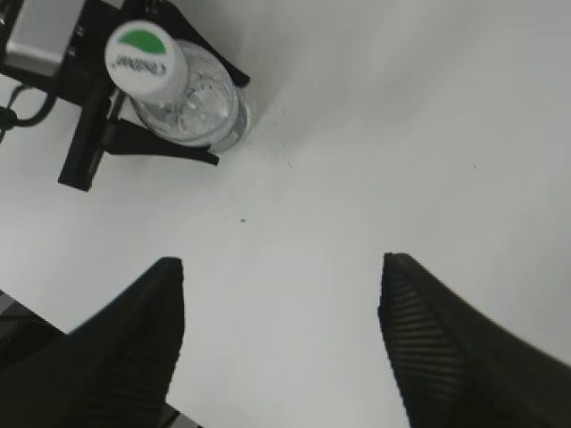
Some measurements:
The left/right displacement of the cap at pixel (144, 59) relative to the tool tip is 0.058 m to the left.
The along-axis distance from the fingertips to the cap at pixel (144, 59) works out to 0.101 m.
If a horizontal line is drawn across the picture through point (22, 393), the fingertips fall above it.
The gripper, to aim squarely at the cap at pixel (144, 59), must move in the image up.
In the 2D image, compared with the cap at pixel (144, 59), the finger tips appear lower.
